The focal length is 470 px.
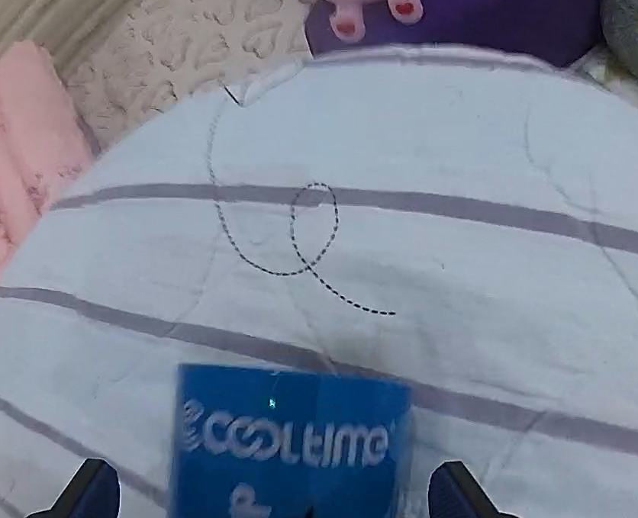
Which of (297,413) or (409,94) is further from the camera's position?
(409,94)

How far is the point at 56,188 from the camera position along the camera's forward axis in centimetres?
71.4

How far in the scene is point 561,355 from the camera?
127mm

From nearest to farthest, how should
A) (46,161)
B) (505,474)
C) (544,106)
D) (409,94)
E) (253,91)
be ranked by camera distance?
(505,474), (544,106), (409,94), (253,91), (46,161)

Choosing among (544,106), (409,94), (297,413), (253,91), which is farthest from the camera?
(253,91)

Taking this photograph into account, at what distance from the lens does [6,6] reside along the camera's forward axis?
1.173 meters

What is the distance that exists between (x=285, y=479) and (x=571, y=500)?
8.8cm

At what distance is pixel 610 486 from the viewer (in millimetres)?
107

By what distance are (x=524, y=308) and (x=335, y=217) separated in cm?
7.3

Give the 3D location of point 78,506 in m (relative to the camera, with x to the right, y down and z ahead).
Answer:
(-0.050, 0.050, 0.079)

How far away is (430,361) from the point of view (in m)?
0.142

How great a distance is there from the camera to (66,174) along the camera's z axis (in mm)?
732

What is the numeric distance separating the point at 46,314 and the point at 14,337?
3.6 centimetres

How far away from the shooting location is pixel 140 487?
0.560 ft

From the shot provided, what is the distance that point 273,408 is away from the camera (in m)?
0.094

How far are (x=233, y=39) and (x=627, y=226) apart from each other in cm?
92.7

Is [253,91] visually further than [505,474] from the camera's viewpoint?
Yes

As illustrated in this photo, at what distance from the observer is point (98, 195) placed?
236mm

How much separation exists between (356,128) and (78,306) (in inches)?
6.24

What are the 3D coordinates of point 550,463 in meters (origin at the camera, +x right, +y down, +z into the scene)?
(0.070, 0.056, 0.118)

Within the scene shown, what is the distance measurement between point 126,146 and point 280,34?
0.715m

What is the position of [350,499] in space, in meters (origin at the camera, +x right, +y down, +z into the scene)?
(0.008, 0.052, 0.094)

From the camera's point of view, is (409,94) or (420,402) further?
(409,94)
